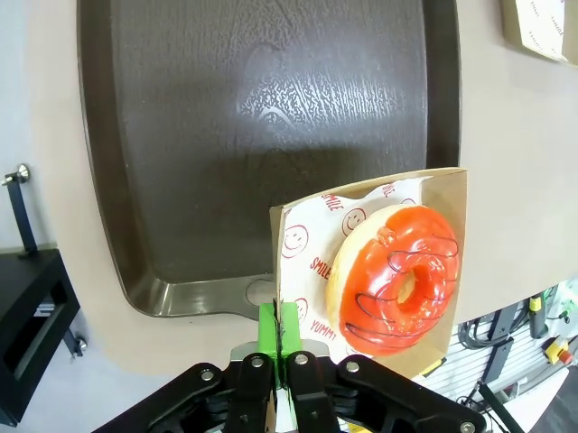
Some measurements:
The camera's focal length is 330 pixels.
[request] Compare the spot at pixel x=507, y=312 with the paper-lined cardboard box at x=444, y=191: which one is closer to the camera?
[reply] paper-lined cardboard box at x=444, y=191
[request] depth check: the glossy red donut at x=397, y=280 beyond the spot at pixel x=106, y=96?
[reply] No.
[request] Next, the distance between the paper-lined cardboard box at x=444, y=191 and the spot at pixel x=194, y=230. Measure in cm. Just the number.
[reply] 18.8
